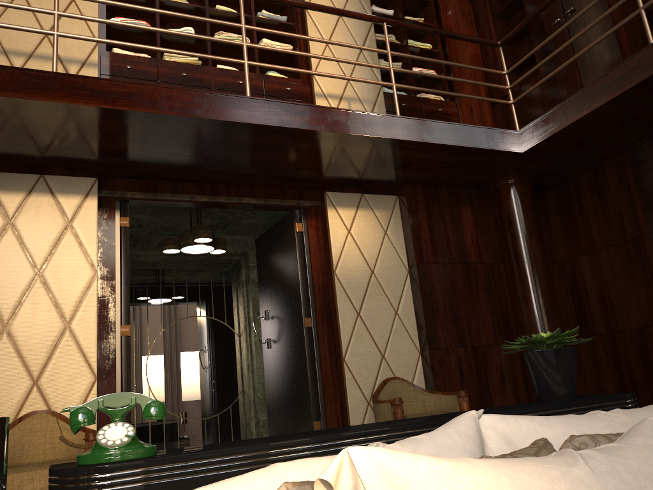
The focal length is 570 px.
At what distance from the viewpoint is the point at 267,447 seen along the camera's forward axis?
1.15 metres

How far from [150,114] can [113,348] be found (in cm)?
137

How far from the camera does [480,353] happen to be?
4.03 meters

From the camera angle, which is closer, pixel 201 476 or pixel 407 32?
pixel 201 476

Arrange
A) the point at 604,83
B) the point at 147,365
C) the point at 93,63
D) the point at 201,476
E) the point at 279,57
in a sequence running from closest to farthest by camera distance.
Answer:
the point at 201,476 → the point at 604,83 → the point at 93,63 → the point at 279,57 → the point at 147,365

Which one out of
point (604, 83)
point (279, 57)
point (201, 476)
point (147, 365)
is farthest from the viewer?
point (147, 365)

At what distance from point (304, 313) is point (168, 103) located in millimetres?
1677

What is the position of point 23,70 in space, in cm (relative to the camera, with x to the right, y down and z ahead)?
(-142, -82, 265)

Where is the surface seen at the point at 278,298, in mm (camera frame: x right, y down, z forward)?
(-360, 403, 4228)

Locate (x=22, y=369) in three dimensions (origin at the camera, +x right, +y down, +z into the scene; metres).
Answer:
(-1.59, 0.65, 2.95)

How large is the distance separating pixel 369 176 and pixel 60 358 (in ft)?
7.39

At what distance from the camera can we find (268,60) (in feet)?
14.6

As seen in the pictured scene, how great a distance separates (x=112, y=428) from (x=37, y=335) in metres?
2.21

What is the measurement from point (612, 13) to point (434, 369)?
109 inches

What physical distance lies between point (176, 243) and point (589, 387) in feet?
11.0

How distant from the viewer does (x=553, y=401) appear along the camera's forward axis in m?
1.60

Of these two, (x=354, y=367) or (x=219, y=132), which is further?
(x=354, y=367)

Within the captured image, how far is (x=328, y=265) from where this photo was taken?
394 centimetres

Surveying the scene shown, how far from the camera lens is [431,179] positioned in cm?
416

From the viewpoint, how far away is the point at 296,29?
445cm

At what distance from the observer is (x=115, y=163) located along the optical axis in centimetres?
336

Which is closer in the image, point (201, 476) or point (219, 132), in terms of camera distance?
point (201, 476)

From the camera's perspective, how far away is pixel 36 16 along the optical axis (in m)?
3.52
